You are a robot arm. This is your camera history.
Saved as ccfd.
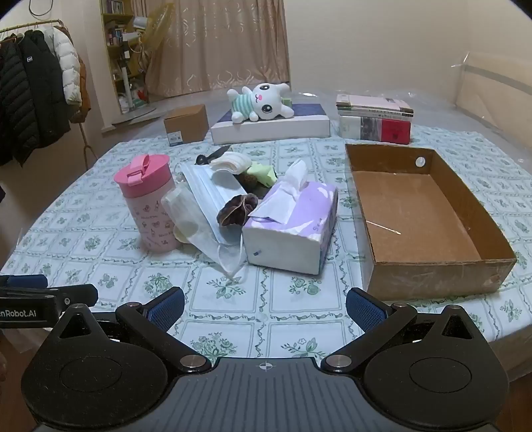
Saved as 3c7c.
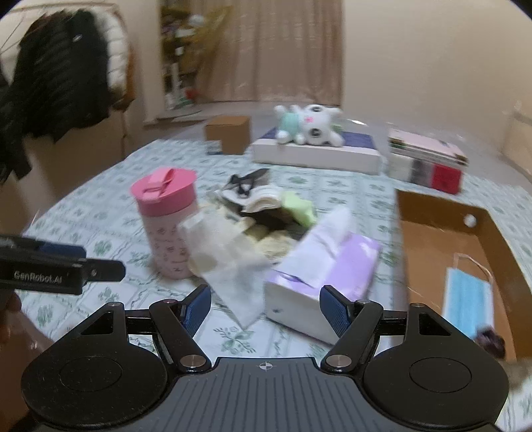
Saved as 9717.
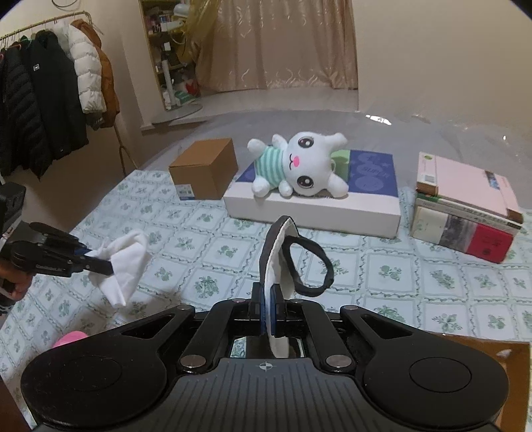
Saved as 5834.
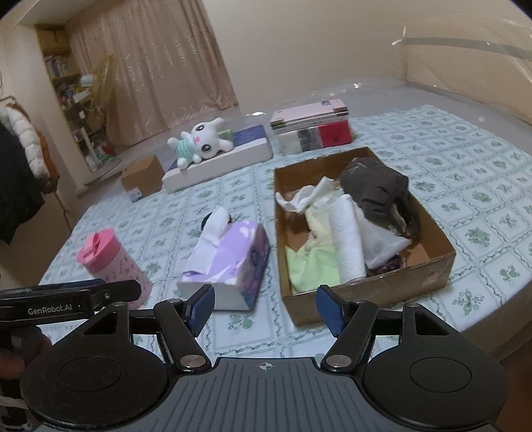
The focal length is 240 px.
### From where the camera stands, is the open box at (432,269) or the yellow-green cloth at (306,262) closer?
the open box

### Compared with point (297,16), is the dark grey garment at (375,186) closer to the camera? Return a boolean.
true

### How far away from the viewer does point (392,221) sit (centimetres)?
32.5 cm

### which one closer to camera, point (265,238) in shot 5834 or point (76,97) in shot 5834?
point (265,238) in shot 5834

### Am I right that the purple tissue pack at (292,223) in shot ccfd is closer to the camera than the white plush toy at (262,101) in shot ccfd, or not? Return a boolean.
true

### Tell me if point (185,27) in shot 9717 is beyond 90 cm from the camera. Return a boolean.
true

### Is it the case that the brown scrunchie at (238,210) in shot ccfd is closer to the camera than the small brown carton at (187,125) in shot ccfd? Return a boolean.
true

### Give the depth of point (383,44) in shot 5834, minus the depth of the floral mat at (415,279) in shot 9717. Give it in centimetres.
84.6 cm

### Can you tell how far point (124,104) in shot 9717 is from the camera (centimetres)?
135.6 cm

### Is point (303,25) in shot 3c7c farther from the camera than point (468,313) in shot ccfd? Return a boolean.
true

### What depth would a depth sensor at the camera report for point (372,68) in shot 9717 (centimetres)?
90.8 cm

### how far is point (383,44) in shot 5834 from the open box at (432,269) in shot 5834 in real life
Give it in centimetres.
173.2 cm

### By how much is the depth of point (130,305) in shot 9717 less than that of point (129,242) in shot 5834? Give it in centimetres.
19.9 cm

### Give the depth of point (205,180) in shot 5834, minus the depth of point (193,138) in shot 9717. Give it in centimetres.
-25.3 cm

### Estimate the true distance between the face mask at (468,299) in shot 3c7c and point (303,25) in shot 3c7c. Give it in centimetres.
229.0 cm

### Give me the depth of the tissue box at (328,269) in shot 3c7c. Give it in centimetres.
24.6 cm

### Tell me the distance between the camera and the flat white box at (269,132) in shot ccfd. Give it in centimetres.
68.9 cm

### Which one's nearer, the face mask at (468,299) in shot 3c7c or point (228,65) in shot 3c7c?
the face mask at (468,299) in shot 3c7c

